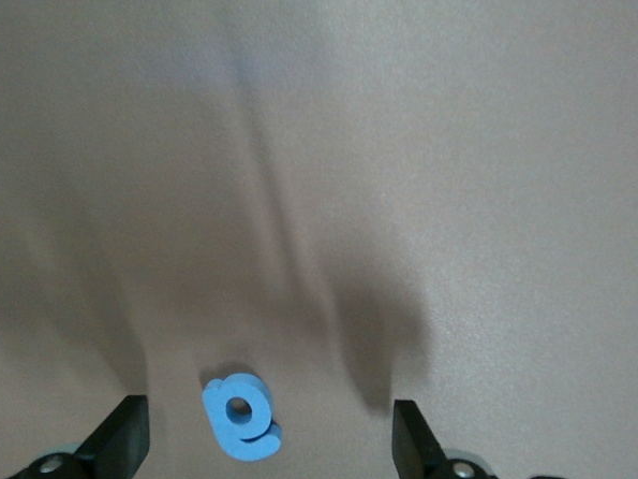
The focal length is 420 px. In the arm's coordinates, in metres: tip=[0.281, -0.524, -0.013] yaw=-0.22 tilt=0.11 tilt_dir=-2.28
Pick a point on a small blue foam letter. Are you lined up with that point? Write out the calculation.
Small blue foam letter: at (250, 437)
Going straight down, the gripper lands at: (272, 419)
Error right in the image: about -0.007 m
Error up in the image: about -0.002 m
Image right, in the arm's axes = (cos(yaw), sin(yaw)) = (cos(-0.22), sin(-0.22)) = (0.976, -0.218)
Image up, in the arm's axes = (-sin(yaw), cos(yaw)) = (0.218, 0.976)
Move = error right * image right + error up * image up = -0.007 * (0.976, -0.218) + (-0.002) * (0.218, 0.976) = (-0.007, 0.000) m
New position = tip + move = (0.281, -0.524) + (-0.007, 0.000) = (0.274, -0.524) m
Length of the move = sqrt((-0.007)^2 + 0.000^2) = 0.007 m
Lined up (within 0.02 m)? 0.007 < 0.02, so yes
